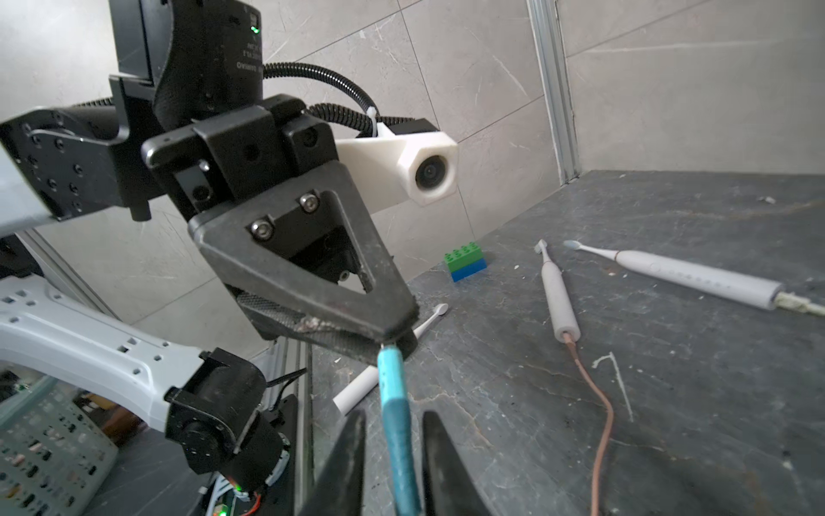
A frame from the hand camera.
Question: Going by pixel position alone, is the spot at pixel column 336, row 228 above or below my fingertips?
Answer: Above

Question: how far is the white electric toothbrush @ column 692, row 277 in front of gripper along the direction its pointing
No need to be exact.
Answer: Approx. 20 cm

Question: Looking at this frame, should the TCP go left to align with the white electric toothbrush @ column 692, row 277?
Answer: No

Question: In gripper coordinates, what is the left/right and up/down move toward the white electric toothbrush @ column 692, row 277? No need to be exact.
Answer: 30 cm right / 6 cm down

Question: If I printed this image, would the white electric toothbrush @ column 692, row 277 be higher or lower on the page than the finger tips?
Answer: Higher

